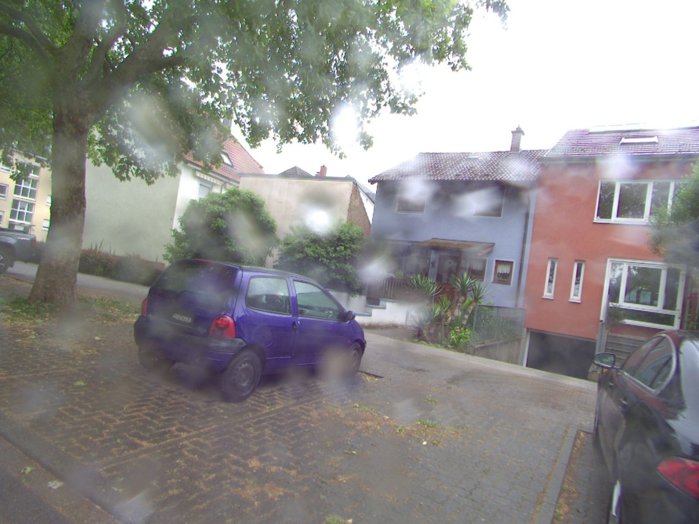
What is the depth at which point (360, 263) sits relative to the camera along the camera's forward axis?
18332mm

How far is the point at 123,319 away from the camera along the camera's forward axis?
8325 mm

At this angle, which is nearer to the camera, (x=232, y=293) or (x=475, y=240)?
(x=232, y=293)

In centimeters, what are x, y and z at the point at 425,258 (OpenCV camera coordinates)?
(294, -13, 1664)

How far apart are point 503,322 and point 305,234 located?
924 cm

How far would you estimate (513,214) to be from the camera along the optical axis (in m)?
16.5

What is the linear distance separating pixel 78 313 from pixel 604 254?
15.3 m

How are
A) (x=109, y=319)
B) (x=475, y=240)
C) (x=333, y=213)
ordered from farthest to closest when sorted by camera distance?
(x=333, y=213)
(x=475, y=240)
(x=109, y=319)

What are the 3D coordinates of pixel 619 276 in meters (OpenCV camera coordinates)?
(9.14, 0.47, 14.34)

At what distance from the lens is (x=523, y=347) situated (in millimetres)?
15463

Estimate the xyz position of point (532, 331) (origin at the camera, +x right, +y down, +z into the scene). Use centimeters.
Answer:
(685, 250, 1590)

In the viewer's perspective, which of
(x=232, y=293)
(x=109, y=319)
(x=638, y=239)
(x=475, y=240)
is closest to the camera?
(x=232, y=293)

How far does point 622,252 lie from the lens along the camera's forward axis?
14.4 meters

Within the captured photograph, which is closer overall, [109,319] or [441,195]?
[109,319]

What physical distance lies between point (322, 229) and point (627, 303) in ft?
38.7

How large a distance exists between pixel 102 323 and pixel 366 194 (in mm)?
46216

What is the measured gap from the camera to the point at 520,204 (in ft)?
53.8

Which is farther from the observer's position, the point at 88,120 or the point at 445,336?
the point at 445,336

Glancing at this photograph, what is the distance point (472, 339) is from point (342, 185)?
1210 centimetres

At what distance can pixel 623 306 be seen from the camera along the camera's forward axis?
14043 millimetres

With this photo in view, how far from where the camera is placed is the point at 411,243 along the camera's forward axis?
61.4 feet

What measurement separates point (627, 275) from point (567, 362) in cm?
353

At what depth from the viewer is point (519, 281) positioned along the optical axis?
52.4 ft
